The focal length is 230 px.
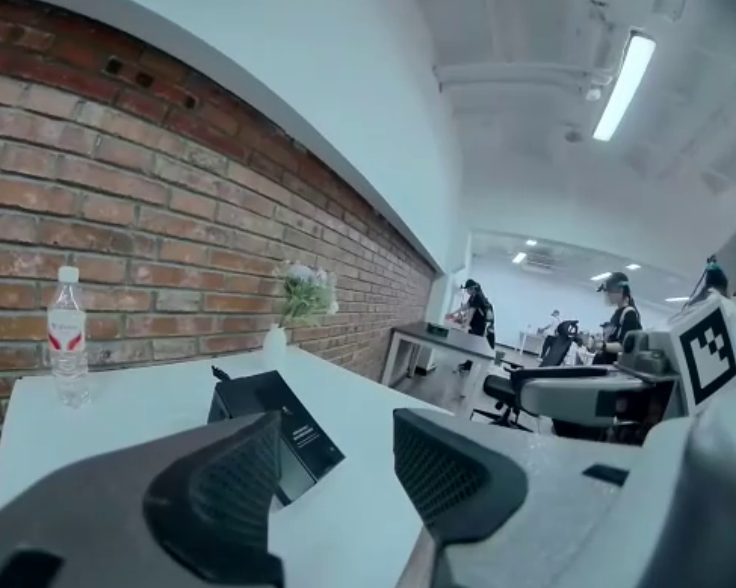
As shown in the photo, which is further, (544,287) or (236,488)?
(544,287)

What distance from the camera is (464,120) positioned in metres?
2.231

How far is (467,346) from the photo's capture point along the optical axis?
1.811m

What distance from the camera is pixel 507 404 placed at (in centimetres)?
173.9

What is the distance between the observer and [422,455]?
0.070 m

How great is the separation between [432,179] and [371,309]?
1.098 meters

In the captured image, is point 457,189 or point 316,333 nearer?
point 316,333

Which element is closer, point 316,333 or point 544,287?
point 316,333

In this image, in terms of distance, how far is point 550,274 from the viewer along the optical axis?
162.73 inches

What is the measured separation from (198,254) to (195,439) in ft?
1.839

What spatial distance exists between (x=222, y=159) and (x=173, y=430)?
1.986 feet

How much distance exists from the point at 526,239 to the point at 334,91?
3.085 meters

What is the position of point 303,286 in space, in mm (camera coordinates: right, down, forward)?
(-169, -20, 581)

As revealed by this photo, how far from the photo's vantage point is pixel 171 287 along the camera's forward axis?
415 millimetres

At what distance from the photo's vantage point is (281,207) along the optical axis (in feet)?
2.198

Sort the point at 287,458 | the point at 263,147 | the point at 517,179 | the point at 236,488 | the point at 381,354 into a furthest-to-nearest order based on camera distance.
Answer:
the point at 517,179, the point at 381,354, the point at 263,147, the point at 287,458, the point at 236,488

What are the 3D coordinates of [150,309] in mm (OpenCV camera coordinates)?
(-477, 30, 375)

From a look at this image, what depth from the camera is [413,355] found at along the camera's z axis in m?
2.857

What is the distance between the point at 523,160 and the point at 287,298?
3473mm

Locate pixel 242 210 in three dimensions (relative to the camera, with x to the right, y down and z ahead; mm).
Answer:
(-337, -232, 550)

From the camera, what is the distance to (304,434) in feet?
0.971

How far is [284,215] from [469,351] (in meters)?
1.617

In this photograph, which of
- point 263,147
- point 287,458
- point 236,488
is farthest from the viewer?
point 263,147
